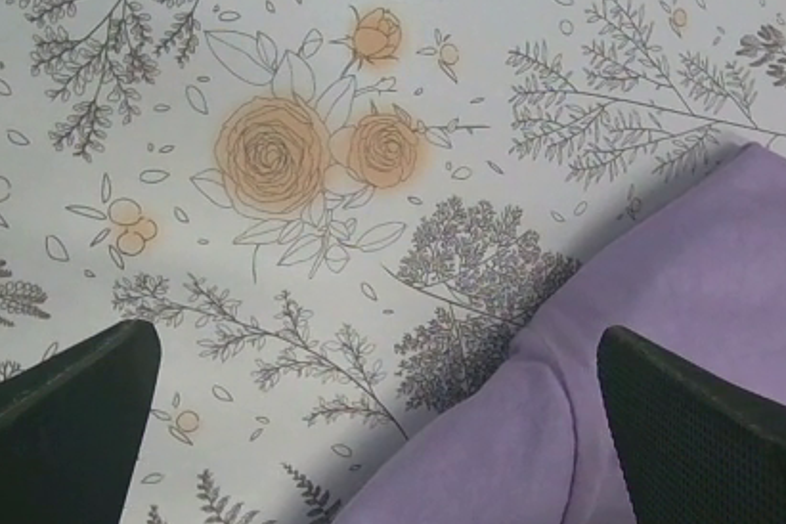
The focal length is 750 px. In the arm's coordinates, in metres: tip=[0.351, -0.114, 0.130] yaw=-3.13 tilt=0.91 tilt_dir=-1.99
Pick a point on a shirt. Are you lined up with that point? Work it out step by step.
Shirt: at (544, 446)
Going straight down, the gripper lands at: (219, 282)
Gap right in the image: about 0.097 m
Gap up in the image: about -0.055 m
Image right, in the arm's axes = (cos(yaw), sin(yaw)) = (cos(-3.13), sin(-3.13)) = (-1.000, -0.012)
Image up, in the arm's axes = (-sin(yaw), cos(yaw)) = (0.012, -1.000)
Move = gap right * image right + gap up * image up = 0.097 * (-1.000, -0.012) + (-0.055) * (0.012, -1.000) = (-0.098, 0.054) m
New position = tip + move = (0.351, -0.114) + (-0.098, 0.054) = (0.253, -0.060) m
Distance to move = sqrt((-0.098)^2 + 0.054^2) = 0.112 m
Lined up (within 0.02 m)? 0.112 >= 0.02, so no
